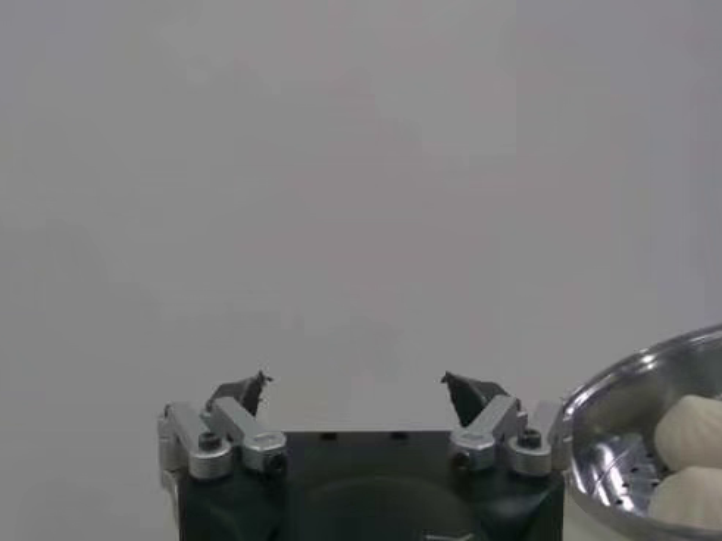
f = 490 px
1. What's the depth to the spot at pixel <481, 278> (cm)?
63.1 centimeters
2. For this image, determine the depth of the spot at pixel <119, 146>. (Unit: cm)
54.5 centimeters
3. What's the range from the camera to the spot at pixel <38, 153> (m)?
0.531 meters
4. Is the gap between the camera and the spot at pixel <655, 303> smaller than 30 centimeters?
no
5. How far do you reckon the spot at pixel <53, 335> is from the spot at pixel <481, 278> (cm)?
52.6 centimeters
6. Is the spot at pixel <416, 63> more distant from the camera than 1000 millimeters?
no
